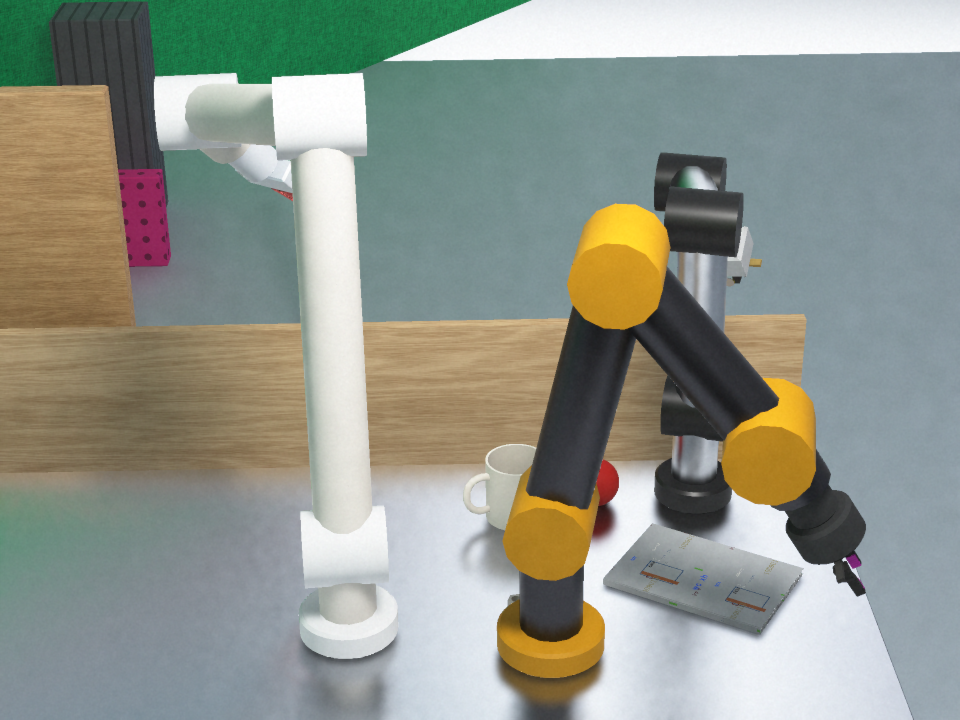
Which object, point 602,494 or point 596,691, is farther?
point 602,494

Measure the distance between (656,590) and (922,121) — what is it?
4036 mm

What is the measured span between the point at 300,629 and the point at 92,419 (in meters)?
0.68

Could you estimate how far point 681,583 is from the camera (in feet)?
7.05

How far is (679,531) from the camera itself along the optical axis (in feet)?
7.39

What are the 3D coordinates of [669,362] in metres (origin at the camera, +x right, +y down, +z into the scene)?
(0.200, 0.003, 1.799)

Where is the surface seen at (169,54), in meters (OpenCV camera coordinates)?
(-1.010, -0.994, 5.535)

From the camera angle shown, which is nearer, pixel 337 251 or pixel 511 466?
pixel 337 251

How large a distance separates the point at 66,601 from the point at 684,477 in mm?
828

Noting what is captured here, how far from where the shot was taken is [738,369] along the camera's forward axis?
1801 mm

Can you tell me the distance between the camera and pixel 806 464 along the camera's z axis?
5.875 ft

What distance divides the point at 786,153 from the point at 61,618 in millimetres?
3882

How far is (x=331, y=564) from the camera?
1983mm

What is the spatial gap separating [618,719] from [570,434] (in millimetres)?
338

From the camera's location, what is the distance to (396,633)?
81.44 inches

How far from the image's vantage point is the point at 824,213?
509.7cm

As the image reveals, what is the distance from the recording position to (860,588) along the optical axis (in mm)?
1902

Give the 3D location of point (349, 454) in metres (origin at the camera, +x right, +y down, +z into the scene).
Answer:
(-0.150, 0.109, 1.961)

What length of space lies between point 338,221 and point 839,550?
0.66 m

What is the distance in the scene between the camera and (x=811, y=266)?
4762 mm

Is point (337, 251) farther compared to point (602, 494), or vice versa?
point (602, 494)
